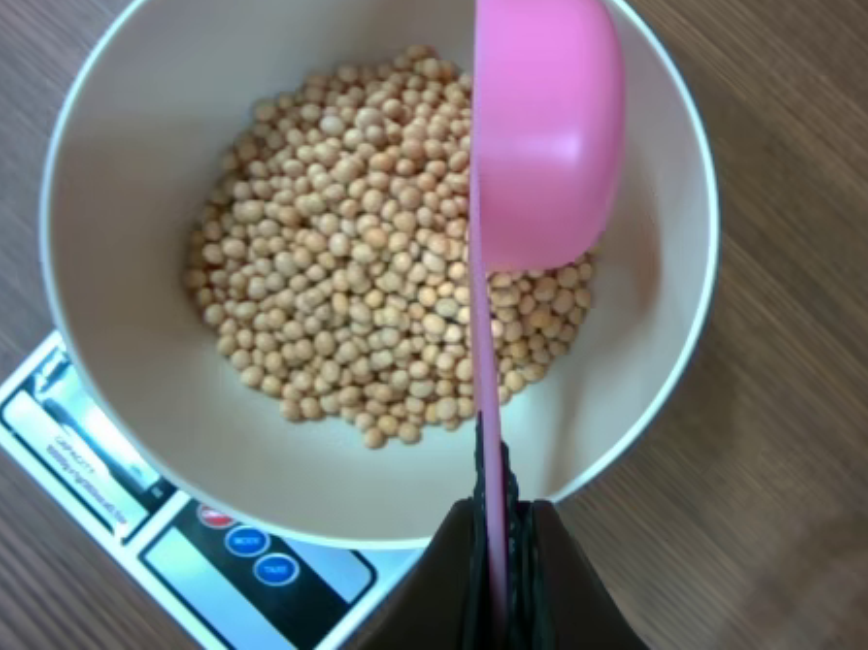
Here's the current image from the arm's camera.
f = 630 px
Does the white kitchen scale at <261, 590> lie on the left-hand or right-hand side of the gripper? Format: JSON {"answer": "left"}
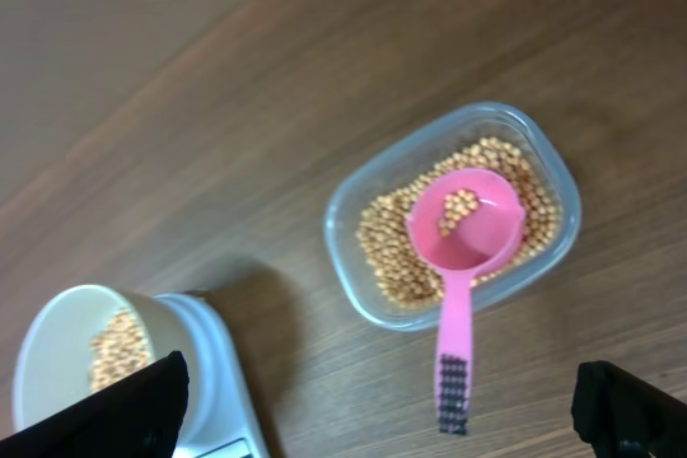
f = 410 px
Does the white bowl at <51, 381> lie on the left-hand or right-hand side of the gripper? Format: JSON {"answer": "left"}
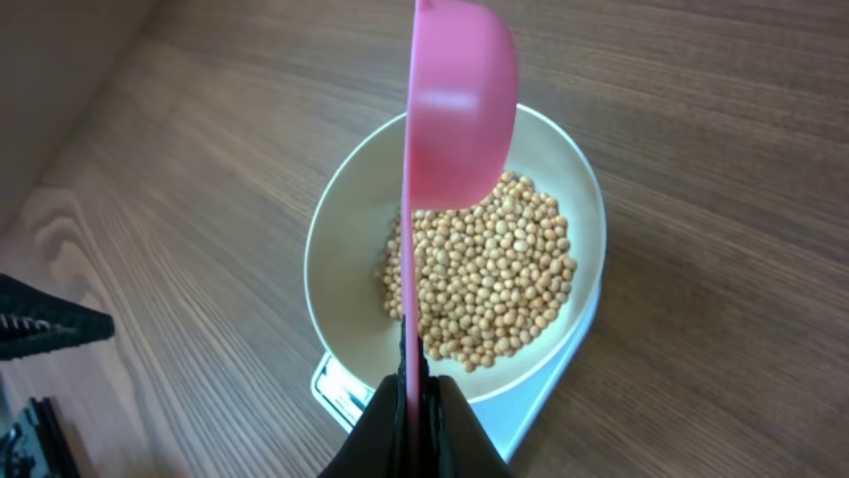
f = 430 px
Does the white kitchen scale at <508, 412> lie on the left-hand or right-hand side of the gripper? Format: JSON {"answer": "right"}
